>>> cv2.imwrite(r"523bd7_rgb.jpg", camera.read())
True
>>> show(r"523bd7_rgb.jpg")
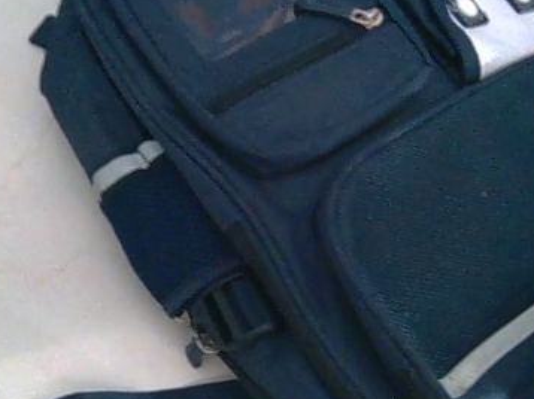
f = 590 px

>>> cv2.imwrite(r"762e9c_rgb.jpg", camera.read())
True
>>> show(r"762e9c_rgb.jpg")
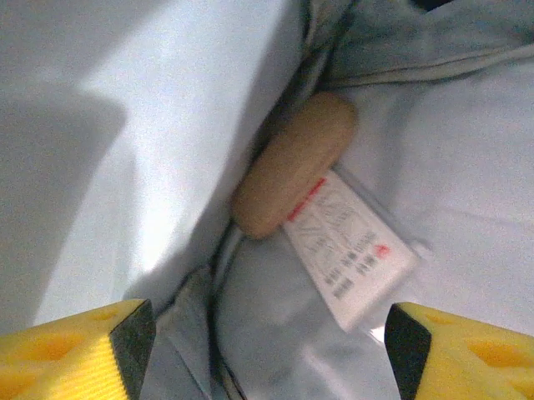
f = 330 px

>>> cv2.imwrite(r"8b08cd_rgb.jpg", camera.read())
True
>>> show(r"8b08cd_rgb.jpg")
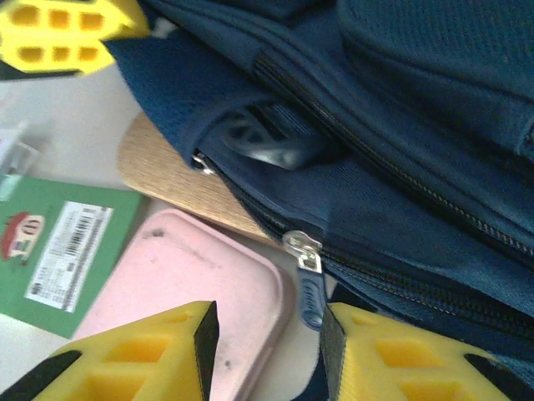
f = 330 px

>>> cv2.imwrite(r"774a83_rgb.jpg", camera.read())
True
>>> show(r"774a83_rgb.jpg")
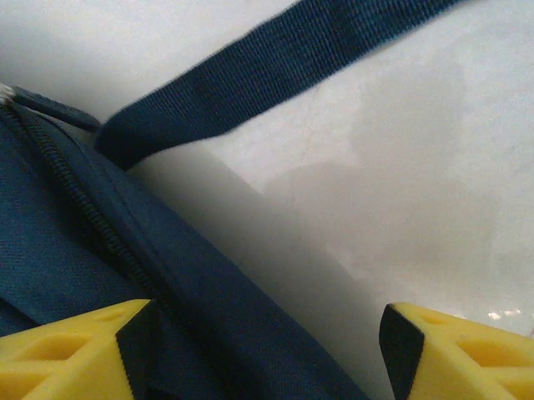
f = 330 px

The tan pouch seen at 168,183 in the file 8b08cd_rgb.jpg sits 7 inches from the camera.
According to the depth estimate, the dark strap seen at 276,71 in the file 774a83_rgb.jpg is 4 inches from the camera.
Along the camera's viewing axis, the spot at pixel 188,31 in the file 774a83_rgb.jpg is 5 inches out.
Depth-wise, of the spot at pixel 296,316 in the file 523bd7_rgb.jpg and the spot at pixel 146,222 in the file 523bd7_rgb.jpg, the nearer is the spot at pixel 296,316 in the file 523bd7_rgb.jpg.
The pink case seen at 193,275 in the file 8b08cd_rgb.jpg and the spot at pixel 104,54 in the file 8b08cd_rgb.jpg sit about 5 inches from each other.
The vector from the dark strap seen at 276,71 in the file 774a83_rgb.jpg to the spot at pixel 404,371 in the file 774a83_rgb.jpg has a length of 4 inches.
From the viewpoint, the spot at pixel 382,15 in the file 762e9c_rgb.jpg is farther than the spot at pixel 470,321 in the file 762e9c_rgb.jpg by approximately 7 inches.
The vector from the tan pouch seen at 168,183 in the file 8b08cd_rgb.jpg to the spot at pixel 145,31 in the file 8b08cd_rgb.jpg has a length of 3 inches.
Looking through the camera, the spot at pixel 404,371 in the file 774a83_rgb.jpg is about 3 inches away.
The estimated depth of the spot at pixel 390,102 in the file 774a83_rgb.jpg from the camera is 4 inches.
